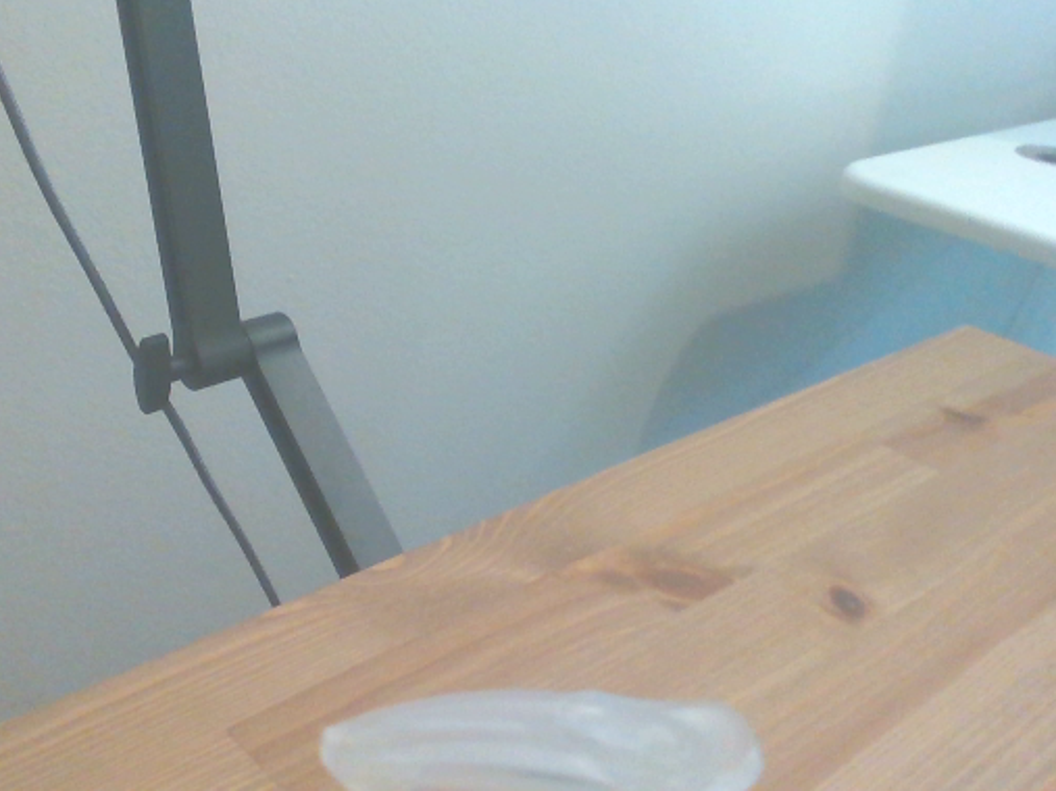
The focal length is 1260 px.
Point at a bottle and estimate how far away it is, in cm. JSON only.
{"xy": [540, 746], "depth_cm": 39.3}
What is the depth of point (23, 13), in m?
0.62
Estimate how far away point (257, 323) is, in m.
0.56
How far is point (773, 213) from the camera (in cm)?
108.3
